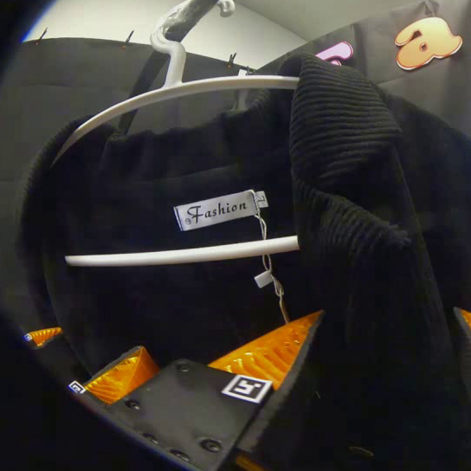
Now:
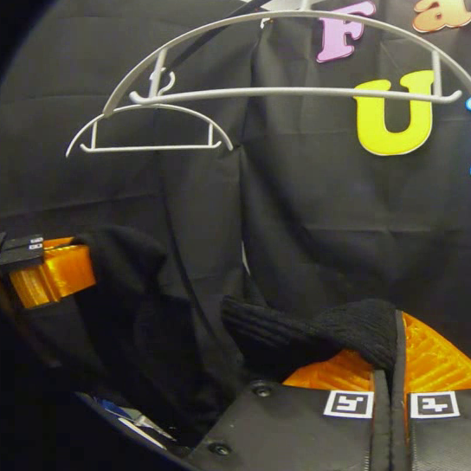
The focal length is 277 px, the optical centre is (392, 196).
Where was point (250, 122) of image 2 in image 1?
hidden
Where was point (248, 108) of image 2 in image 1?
hidden
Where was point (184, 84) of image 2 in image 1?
hidden
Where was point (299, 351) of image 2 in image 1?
on the gripper
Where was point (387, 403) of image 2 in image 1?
on the gripper
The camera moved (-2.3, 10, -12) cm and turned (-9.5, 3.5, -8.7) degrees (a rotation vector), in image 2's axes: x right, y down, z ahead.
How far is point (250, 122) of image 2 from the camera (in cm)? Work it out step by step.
Same point in image 1: hidden, so can't triangulate
Depth by eye ~ 99.2 cm
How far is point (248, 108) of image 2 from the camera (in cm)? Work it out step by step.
Same point in image 1: hidden, so can't triangulate
Depth by eye ~ 100.9 cm
